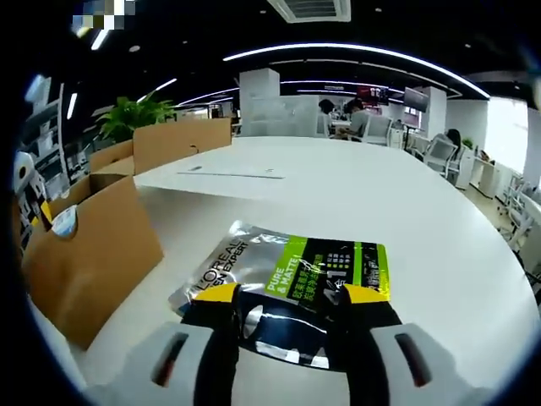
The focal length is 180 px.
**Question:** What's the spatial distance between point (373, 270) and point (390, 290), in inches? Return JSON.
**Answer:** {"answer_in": 1.0}

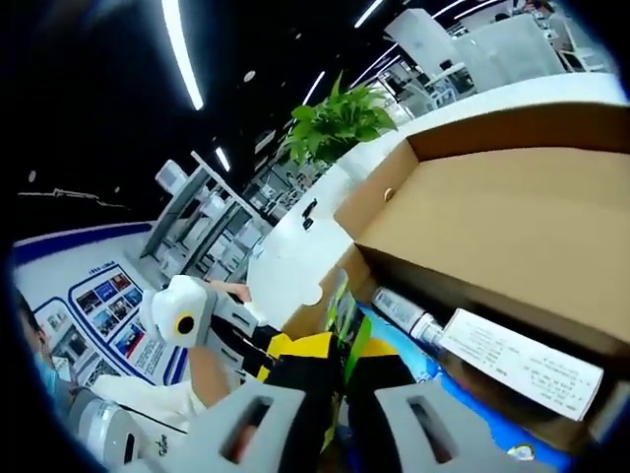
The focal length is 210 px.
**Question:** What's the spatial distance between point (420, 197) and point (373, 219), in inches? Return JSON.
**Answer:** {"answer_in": 2.5}

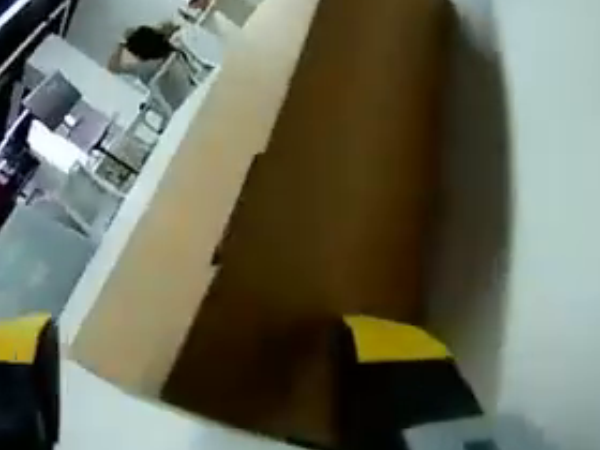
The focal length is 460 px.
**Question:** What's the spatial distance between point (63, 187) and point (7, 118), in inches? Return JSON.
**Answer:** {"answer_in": 137.6}

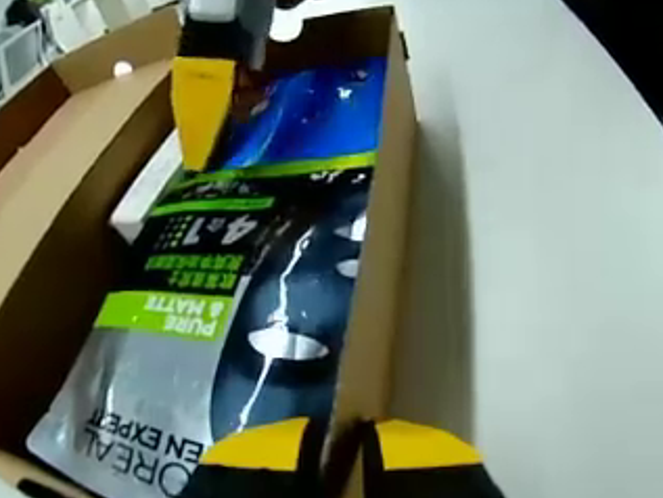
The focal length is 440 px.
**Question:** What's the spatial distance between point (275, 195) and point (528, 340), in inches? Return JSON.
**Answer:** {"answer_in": 5.2}

